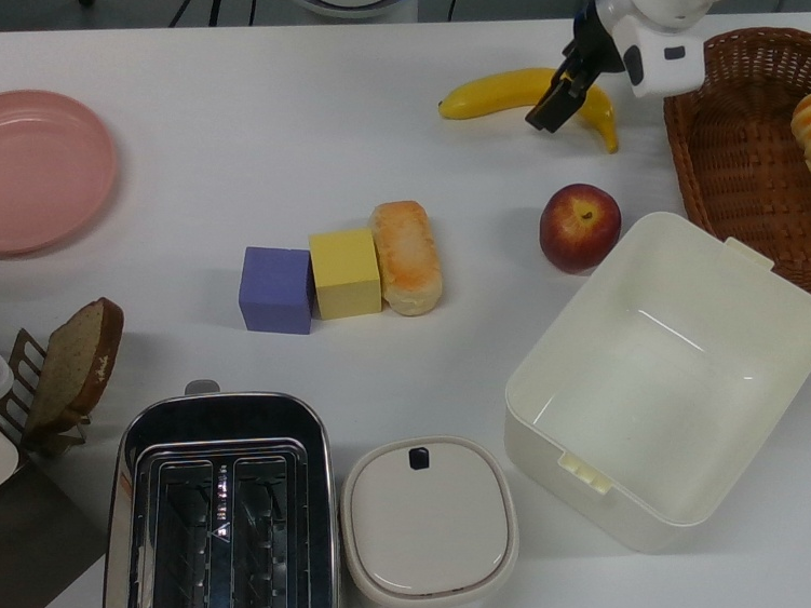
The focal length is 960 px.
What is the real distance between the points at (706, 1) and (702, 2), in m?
0.005
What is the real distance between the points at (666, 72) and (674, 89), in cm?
1.7
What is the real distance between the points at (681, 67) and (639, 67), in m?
0.038
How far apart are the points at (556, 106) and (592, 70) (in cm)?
4.6
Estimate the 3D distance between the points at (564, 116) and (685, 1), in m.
0.179
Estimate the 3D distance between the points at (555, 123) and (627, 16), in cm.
14.6
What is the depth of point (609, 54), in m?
0.883
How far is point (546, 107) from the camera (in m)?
0.936
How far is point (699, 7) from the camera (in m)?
0.791
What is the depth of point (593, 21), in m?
0.870
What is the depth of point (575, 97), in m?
0.912
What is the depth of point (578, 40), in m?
0.900
